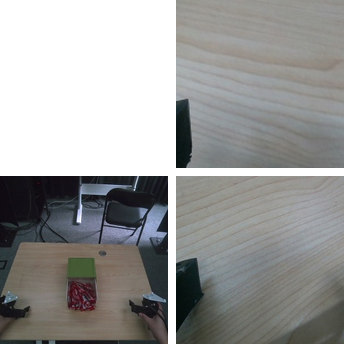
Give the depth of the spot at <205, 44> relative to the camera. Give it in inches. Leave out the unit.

7.5

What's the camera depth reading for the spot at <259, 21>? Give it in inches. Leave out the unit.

8.1

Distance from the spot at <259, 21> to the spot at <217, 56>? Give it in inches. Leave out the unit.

1.9

